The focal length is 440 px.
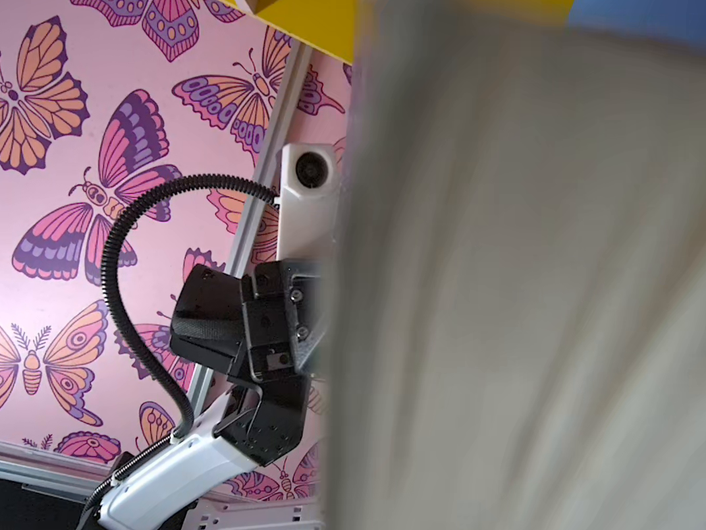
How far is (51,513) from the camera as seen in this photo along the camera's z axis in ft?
2.77

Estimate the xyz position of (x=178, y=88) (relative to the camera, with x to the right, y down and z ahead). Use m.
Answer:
(-0.255, -0.243, 0.719)

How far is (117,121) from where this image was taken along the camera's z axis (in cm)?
72.2

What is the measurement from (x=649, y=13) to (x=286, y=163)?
252 mm

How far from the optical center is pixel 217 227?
752 millimetres

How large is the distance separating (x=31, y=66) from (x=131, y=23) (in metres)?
0.15

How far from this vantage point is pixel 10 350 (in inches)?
30.11

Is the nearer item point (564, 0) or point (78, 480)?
point (564, 0)

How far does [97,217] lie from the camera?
74.2 cm

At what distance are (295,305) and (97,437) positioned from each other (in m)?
0.70

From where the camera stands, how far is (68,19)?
0.70m

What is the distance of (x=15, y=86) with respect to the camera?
0.71 m

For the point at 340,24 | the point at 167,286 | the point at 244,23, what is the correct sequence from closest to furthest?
the point at 340,24 → the point at 244,23 → the point at 167,286

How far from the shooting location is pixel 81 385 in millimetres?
781

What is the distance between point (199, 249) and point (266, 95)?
0.25 metres

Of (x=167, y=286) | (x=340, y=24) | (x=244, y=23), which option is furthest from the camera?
(x=167, y=286)

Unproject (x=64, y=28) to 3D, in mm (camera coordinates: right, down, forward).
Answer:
(-399, -308, 701)

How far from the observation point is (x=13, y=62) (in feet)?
2.31

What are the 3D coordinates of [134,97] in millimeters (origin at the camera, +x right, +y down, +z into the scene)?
(-316, -229, 718)

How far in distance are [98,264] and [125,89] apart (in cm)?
25.3

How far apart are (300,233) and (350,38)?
0.19 metres

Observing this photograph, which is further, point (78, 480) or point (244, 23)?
point (78, 480)

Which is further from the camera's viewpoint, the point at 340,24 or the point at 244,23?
the point at 244,23
